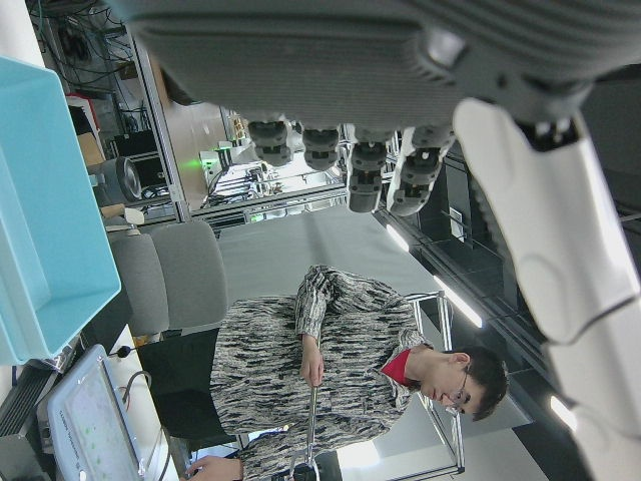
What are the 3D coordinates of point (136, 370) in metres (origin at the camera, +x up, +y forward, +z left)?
(-0.333, 1.169, 0.468)

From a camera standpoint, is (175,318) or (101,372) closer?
(101,372)

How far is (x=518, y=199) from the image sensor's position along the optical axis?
8.0 centimetres

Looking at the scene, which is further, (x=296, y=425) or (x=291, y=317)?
(x=291, y=317)

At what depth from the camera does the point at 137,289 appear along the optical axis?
1842 millimetres

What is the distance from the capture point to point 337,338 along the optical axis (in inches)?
61.58

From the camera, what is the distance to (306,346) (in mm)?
1433

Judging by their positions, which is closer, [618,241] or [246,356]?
[618,241]

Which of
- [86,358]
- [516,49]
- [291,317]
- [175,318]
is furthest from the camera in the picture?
[175,318]

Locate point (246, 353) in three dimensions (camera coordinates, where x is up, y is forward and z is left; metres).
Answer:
(-0.361, 1.456, 0.236)

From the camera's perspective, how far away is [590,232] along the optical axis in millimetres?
77

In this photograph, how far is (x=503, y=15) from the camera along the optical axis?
0.06 meters

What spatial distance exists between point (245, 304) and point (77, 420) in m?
0.95

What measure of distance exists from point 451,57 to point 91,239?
703 mm

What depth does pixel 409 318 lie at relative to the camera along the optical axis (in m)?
1.66

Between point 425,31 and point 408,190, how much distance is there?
0.13m

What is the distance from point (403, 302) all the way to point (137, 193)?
1.12 meters

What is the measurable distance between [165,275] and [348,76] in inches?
77.58

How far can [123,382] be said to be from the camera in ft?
3.53

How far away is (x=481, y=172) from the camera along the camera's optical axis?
0.276 ft

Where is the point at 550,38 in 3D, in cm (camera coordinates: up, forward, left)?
(2.7, 6.2, -3.0)

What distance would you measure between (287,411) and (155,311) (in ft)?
2.49

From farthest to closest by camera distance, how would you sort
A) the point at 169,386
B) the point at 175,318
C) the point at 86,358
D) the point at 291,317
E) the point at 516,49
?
the point at 175,318 → the point at 291,317 → the point at 169,386 → the point at 86,358 → the point at 516,49
